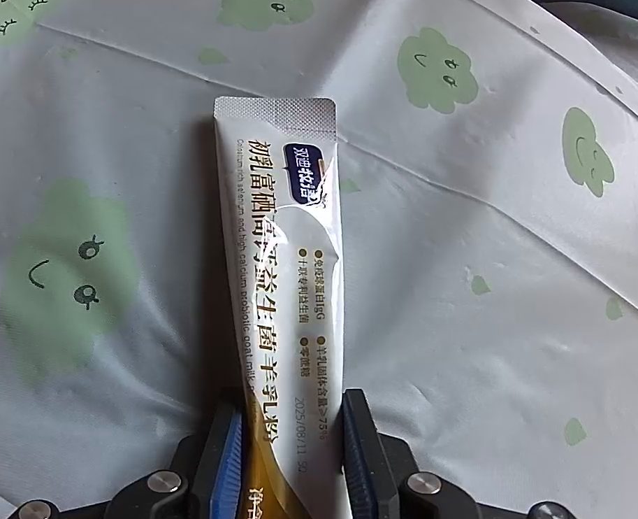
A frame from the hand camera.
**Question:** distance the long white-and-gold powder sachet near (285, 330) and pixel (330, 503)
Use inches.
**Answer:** Close to 1.9 inches.

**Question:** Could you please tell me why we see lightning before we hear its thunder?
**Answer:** Light travels much faster through air than sound does.

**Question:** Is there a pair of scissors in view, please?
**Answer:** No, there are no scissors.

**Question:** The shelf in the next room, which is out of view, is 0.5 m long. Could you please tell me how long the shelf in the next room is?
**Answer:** 0.5 m

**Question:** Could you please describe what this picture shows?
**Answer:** A black and blue gripper is around a slim packet with Chinese writing, lying on a pale cloth printed with smiling green shapes.

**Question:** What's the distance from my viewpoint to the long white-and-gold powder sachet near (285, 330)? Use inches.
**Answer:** It's roughly 4.5 inches from the lens.

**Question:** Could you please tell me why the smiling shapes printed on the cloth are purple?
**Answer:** They're actually green, not purple.

